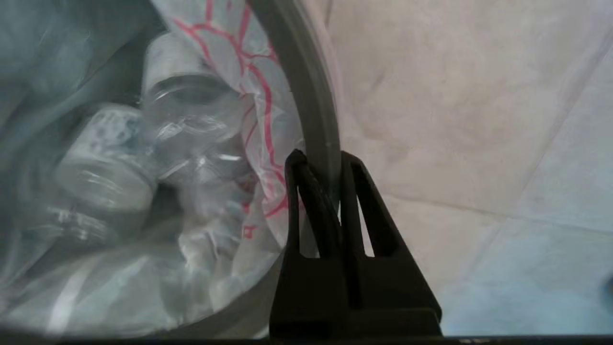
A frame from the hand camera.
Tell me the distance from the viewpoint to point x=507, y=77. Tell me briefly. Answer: Point x=507, y=77 appears at a camera distance of 33.9 cm.
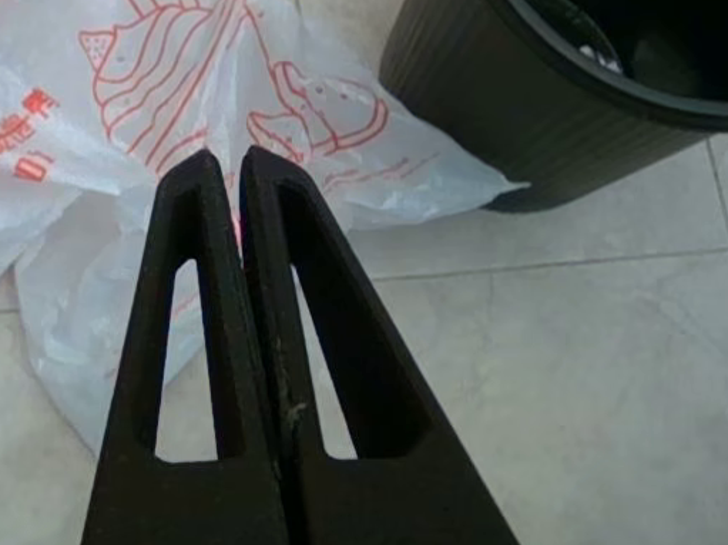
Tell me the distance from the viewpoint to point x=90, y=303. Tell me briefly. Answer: Point x=90, y=303 appears at a camera distance of 61.4 cm.
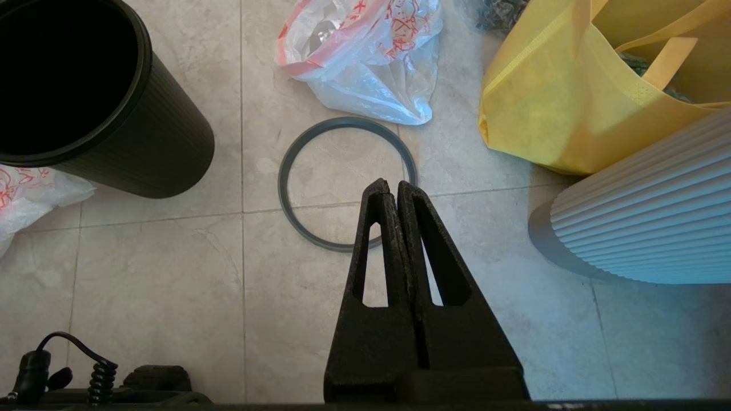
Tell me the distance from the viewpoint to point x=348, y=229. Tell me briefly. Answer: Point x=348, y=229 appears at a camera distance of 66.6 cm.
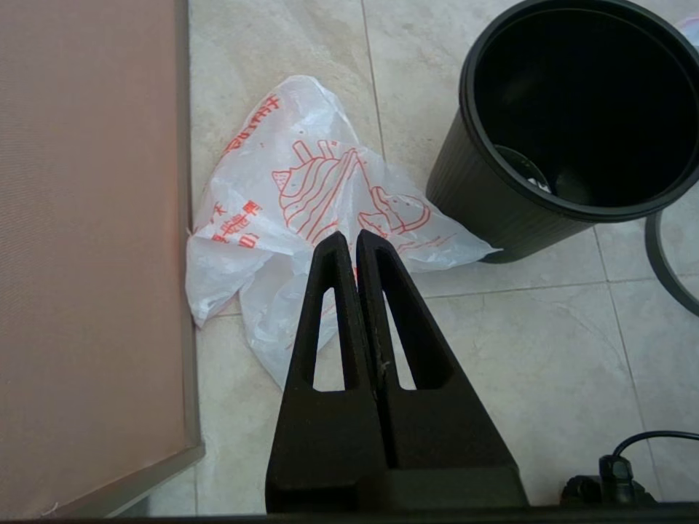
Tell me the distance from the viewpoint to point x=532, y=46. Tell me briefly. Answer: Point x=532, y=46 appears at a camera distance of 57.9 cm.
